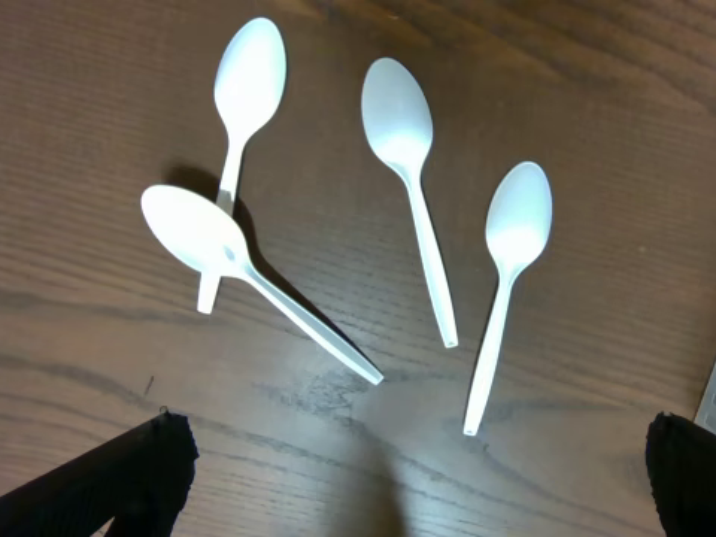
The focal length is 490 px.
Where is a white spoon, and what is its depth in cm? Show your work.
Position in the image: (397, 117)
Opposite edges: (381, 58), (453, 345)
Apparent span = √((453 - 381)² + (345 - 58)²) = 296 px
True span ≈ 16.8 cm
Distance from the camera = focal length × true span / apparent span = 490 × 16.8 / 296 = 27.8 cm
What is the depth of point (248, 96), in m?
0.263
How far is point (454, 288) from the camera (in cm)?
28.8
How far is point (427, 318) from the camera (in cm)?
29.0
